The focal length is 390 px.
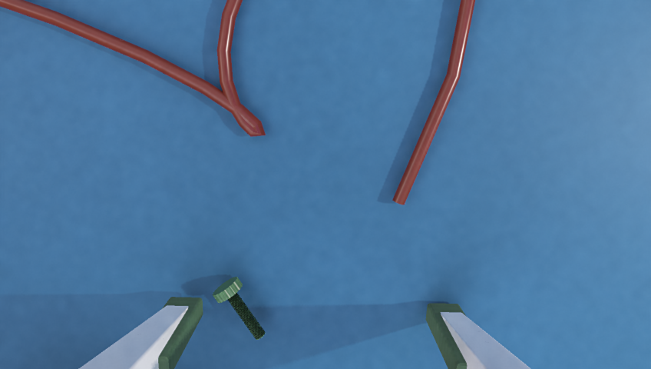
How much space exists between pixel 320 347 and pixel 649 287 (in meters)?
0.112

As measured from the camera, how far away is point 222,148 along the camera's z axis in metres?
0.124

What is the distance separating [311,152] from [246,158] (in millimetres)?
21

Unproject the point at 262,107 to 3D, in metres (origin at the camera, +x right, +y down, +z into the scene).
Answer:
(-0.019, -0.024, 0.121)

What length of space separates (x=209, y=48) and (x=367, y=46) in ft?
0.156

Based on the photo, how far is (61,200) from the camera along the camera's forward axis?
0.425 feet

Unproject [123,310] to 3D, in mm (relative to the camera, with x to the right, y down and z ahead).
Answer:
(-71, 44, 137)

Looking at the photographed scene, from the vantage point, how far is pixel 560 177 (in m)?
0.122

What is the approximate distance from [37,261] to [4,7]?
0.266ft

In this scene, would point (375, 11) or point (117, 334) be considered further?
point (117, 334)

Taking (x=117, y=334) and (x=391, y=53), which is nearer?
(x=391, y=53)

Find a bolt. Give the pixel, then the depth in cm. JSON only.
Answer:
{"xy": [239, 304], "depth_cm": 12.8}

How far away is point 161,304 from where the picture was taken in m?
0.136

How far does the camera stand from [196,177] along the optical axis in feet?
0.414

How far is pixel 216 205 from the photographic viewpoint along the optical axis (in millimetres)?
128

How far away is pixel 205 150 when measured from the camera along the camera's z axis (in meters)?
0.124

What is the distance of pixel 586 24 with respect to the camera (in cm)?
11.3
